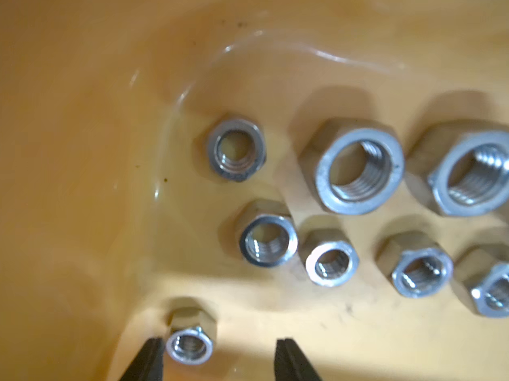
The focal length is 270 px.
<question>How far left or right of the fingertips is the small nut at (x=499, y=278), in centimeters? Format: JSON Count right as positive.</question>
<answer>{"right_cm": 9.5}</answer>
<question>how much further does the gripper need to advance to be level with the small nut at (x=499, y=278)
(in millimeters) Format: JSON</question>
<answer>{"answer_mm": 9}</answer>
